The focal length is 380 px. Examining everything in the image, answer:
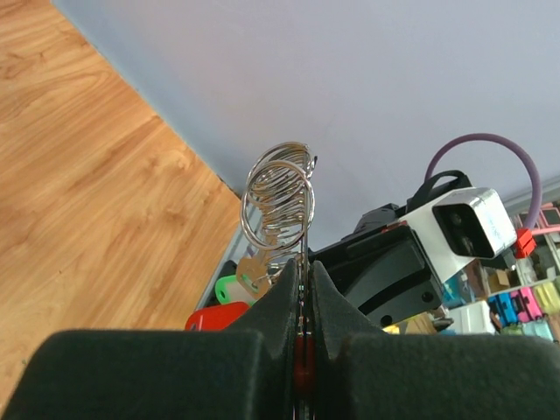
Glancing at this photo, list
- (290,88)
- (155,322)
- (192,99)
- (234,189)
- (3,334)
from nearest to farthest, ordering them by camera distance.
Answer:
(3,334) → (155,322) → (290,88) → (192,99) → (234,189)

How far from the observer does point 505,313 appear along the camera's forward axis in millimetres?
3395

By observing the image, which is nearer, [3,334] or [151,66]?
[3,334]

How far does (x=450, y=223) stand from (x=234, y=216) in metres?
0.582

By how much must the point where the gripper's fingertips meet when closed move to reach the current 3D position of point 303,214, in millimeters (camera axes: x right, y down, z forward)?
(0, -18, 14)

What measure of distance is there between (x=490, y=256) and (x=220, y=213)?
23.37 inches

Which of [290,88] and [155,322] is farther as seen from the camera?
[290,88]

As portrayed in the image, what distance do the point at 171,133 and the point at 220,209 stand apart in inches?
6.88

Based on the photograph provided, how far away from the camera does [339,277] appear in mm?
272

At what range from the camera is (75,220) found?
0.543 meters

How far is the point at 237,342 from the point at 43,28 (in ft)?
2.506

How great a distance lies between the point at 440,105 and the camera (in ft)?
2.175

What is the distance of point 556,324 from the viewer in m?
3.030

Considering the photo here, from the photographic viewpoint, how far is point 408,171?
0.763 meters

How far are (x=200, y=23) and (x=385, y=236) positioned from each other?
579 millimetres

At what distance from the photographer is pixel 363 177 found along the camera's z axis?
2.613 feet

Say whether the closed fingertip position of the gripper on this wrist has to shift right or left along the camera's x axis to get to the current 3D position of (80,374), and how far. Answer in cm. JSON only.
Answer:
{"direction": "left", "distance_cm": 2.7}

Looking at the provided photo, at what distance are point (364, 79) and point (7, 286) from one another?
60.3 cm

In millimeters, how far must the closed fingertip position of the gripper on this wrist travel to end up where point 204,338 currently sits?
116

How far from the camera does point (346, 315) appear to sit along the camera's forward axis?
0.282ft

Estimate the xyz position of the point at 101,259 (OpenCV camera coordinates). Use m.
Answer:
(-0.251, 0.070, 0.548)

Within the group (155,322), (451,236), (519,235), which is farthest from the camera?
(155,322)

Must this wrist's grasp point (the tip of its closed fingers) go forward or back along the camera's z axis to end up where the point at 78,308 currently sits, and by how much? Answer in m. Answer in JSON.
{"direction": "forward", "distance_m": 0.349}

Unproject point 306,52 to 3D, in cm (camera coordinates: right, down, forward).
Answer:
(4.8, -27.6, 66.3)

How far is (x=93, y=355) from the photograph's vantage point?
0.111 ft

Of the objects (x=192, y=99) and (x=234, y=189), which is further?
(x=234, y=189)

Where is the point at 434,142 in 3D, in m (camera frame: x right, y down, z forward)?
(0.298, -0.131, 0.709)
